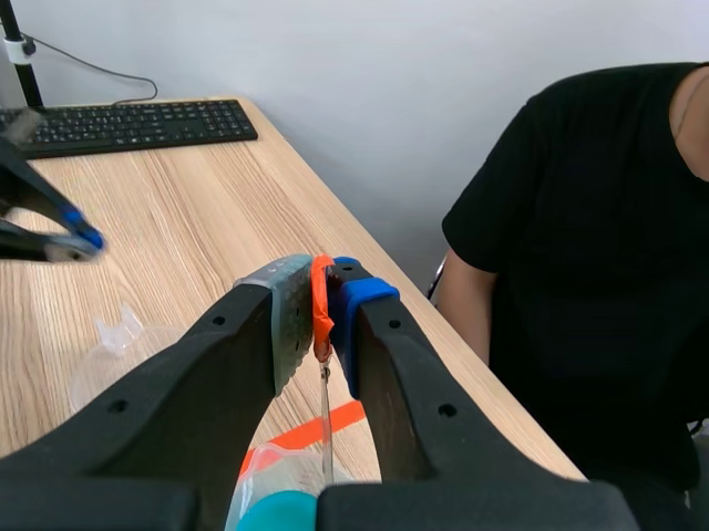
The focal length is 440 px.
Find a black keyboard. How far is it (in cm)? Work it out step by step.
Position in the image: (70, 132)
Opposite edges: (36, 133), (245, 116)
Size in the image = sqrt((245 - 36)^2 + (133 - 116)^2) = 210 px
Real size: about 30.8 cm
Depth = focal length * real size / size in the image = 440 * 30.8 / 210 = 64.5 cm
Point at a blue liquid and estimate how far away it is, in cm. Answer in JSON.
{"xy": [289, 509], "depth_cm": 31.4}
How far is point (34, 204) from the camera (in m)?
0.281
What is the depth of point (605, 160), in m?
0.467
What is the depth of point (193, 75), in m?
0.828
